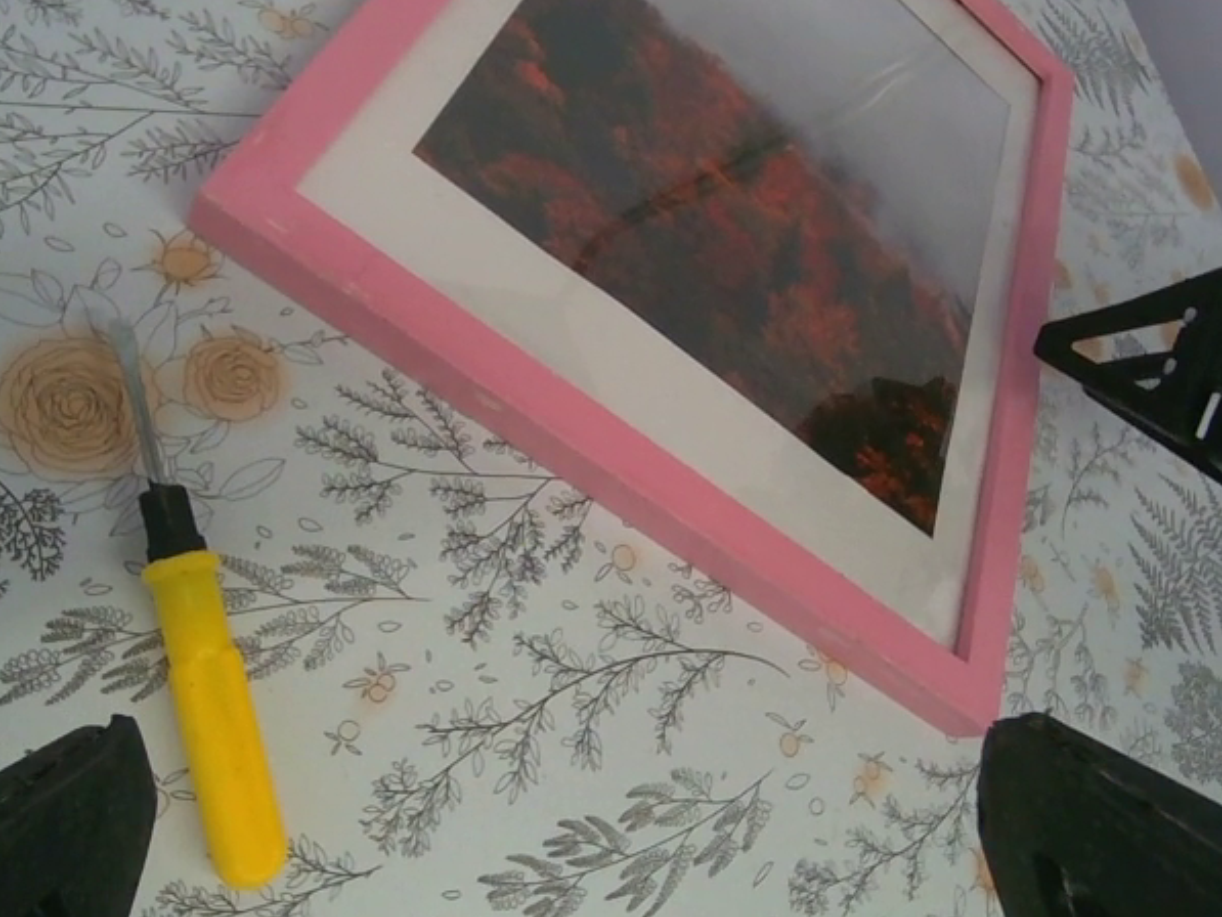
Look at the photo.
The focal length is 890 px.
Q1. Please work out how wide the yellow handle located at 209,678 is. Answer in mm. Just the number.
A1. 17

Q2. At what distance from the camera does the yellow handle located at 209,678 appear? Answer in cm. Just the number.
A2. 21.3

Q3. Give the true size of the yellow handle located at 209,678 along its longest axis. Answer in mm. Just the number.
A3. 81

